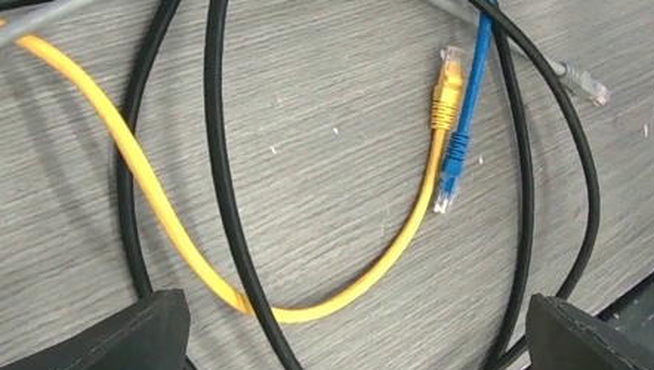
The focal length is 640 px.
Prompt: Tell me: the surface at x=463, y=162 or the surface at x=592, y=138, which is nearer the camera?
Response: surface at x=463, y=162

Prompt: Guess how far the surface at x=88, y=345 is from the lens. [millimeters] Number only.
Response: 107

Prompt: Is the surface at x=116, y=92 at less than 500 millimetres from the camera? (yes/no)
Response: yes

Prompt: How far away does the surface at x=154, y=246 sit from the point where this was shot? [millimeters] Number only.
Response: 268

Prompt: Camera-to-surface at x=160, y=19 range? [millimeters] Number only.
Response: 260

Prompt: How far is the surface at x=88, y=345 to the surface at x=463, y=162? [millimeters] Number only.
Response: 256

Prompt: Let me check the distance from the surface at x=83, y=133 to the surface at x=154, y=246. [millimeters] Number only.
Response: 52

